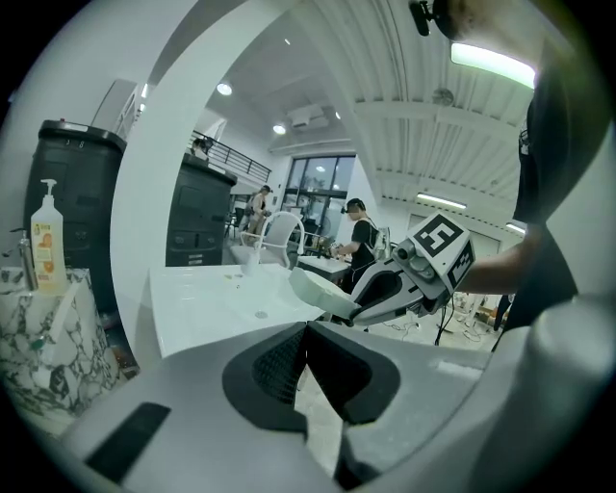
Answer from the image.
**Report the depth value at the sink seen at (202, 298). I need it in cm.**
40.9

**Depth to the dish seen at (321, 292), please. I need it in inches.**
5.7

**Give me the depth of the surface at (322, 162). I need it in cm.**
599.1

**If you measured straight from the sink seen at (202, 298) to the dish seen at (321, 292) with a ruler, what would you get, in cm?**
47.0

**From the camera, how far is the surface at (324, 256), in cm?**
184.7

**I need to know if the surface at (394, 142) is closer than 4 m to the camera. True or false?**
true

